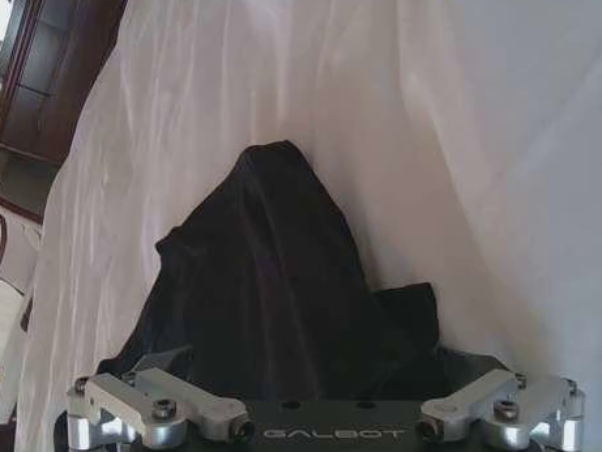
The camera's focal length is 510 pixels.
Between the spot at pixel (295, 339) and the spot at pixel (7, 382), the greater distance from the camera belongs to the spot at pixel (7, 382).
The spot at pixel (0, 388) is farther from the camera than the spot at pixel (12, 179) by 0.67 m.
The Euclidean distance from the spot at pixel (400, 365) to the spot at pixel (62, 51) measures 2.90 m.
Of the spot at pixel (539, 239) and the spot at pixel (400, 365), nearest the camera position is the spot at pixel (539, 239).
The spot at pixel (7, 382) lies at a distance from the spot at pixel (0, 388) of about 0.10 m.
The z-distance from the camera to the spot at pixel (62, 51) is 2.64 m.
